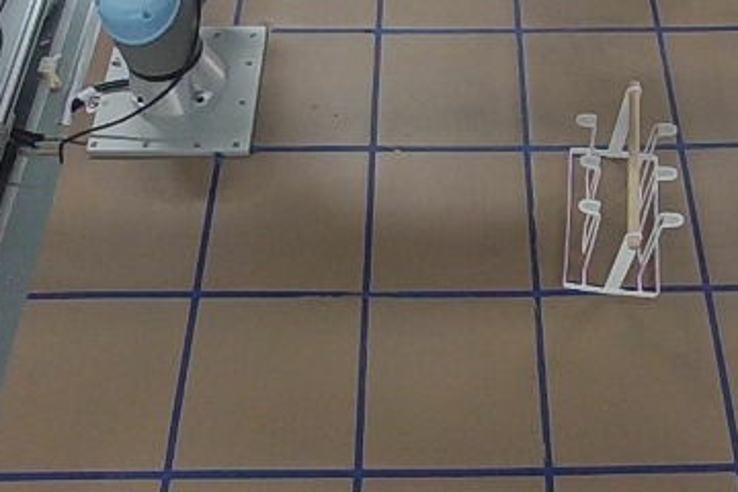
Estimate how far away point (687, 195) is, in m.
1.14
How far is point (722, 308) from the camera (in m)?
1.05
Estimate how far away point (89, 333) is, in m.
1.03
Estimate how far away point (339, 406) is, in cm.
98.5
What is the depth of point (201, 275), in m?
1.08
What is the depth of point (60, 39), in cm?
232.3
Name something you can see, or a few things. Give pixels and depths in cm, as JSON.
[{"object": "white wire cup rack", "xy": [613, 201], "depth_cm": 112.4}]
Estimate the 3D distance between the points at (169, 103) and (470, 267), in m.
0.52
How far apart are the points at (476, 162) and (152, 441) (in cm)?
59.2
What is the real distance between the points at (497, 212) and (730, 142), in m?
0.39
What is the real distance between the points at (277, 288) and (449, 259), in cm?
24.7
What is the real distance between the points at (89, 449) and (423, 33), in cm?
80.0
